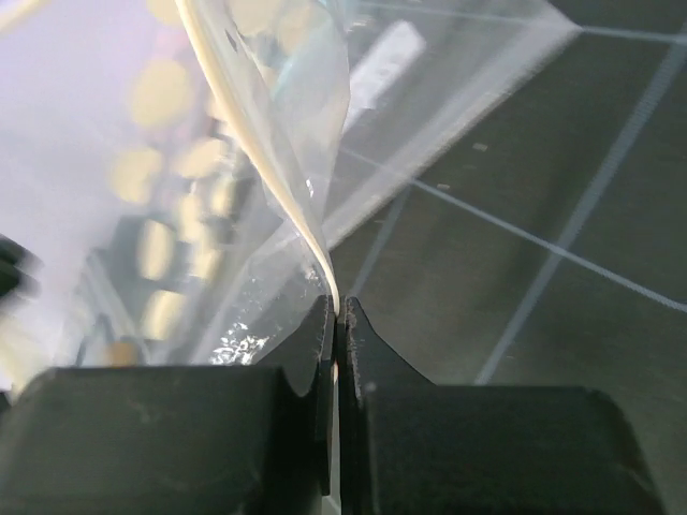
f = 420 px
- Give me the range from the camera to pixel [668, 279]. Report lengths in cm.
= 18.2
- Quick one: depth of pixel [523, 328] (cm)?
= 22.0
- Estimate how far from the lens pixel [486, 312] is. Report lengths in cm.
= 23.3
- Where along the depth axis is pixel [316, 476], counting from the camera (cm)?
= 7.1
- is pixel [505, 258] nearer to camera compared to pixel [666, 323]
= No
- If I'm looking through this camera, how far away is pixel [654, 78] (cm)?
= 19.5
